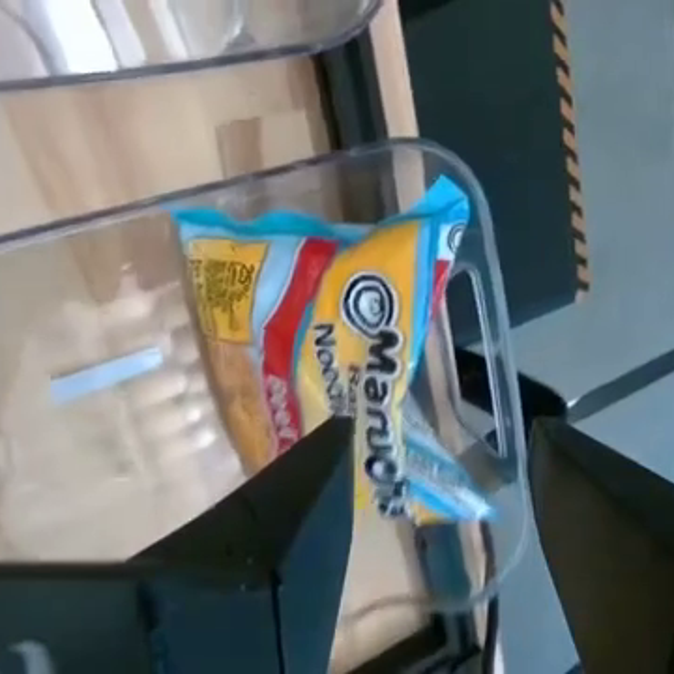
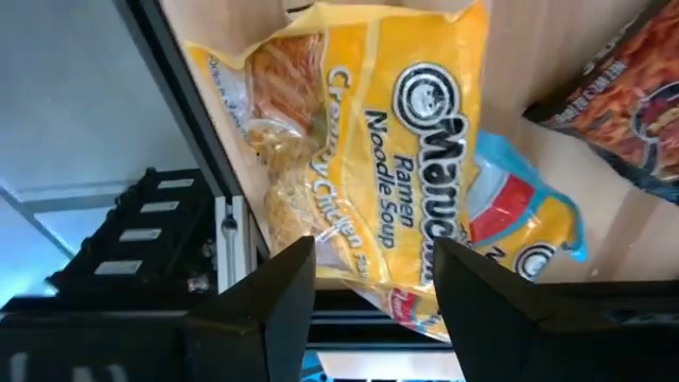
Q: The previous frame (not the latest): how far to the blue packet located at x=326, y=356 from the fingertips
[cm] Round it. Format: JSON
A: {"estimate_cm": 10}
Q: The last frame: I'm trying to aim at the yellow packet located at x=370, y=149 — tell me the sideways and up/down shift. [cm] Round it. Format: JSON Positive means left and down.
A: {"left_cm": 0, "down_cm": -3}
